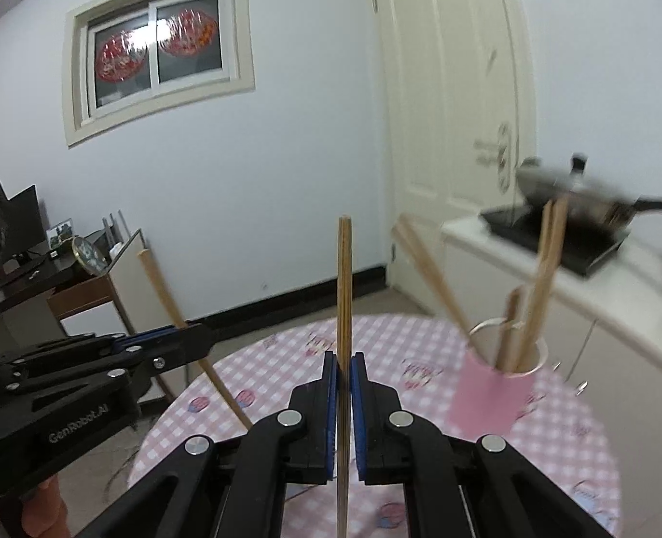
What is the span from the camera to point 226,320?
5.523 feet

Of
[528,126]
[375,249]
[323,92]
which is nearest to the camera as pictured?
[528,126]

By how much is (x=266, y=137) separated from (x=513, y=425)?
1.53 metres

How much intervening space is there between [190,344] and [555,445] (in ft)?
1.19

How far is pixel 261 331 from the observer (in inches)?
64.24

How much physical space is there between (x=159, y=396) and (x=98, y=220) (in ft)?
3.13

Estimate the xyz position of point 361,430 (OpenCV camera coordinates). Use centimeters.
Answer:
(0.9, 4.6, 7.7)

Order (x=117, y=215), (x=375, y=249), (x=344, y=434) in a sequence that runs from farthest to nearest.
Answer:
(x=375, y=249), (x=117, y=215), (x=344, y=434)

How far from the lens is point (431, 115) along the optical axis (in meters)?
1.18

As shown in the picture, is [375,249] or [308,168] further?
[375,249]

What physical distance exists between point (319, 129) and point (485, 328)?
147.2cm

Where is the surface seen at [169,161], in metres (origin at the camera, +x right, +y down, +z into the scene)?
(-0.806, -0.547, 1.268)

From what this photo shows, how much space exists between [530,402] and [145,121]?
171.0 cm

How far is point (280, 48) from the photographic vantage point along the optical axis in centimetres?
122.6

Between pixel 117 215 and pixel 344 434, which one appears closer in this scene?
pixel 344 434

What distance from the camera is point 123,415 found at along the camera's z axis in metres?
0.07

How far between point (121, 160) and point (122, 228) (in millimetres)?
358

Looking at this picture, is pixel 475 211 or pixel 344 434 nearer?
pixel 344 434

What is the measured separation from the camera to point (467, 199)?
45.02 inches

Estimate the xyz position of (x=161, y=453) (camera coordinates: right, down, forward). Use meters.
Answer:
(-0.209, 0.218, 0.266)

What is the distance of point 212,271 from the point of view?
156.6 centimetres

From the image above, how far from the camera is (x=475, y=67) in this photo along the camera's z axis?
2.774 feet

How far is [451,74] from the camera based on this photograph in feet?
3.18
